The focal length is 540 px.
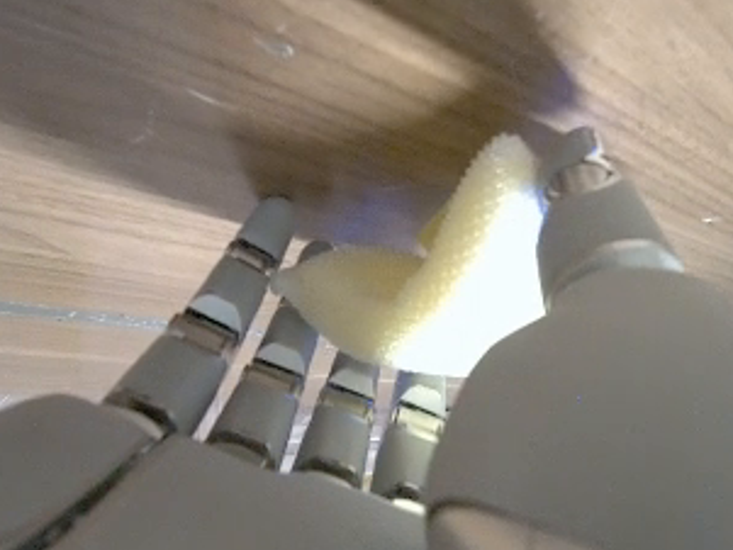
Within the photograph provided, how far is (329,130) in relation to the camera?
0.464 ft

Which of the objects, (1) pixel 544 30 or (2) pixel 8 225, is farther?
(2) pixel 8 225

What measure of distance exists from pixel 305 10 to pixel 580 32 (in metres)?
0.057

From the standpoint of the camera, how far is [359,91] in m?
0.129

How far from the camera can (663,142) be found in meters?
0.157

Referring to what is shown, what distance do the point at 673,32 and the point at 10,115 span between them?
0.147 metres

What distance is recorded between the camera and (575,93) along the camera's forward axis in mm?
135

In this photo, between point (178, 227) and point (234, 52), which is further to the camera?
point (178, 227)

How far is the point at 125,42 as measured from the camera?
0.112m

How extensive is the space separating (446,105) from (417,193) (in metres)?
0.039

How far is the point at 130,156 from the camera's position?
0.146 m

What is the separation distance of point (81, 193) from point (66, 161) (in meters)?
0.016

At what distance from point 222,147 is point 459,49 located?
0.064m

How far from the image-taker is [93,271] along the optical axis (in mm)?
212

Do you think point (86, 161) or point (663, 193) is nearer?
point (86, 161)

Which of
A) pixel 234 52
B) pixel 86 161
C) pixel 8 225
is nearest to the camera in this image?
pixel 234 52

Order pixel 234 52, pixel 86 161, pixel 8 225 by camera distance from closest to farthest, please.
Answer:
pixel 234 52 < pixel 86 161 < pixel 8 225

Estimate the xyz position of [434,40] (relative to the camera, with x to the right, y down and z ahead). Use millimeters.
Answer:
(14, -44, 117)

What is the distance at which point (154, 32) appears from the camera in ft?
0.361

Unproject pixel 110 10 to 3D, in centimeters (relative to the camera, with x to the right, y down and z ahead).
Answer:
(-4.7, -4.4, 10.5)

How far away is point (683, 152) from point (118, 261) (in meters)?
0.193

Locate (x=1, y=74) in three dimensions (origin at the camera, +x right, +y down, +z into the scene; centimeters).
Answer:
(-7.6, -3.8, 11.7)

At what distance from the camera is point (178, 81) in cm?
12.2
